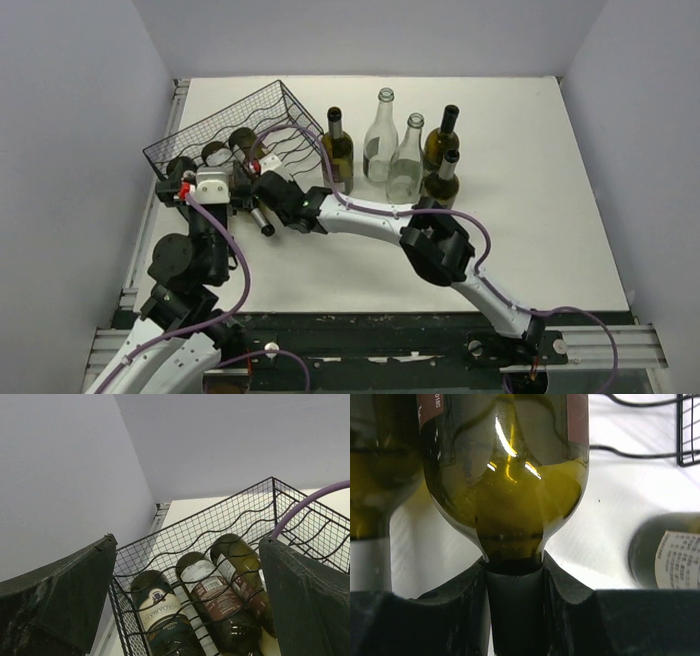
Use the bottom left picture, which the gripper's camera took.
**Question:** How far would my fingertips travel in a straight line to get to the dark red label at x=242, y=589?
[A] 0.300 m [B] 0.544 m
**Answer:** A

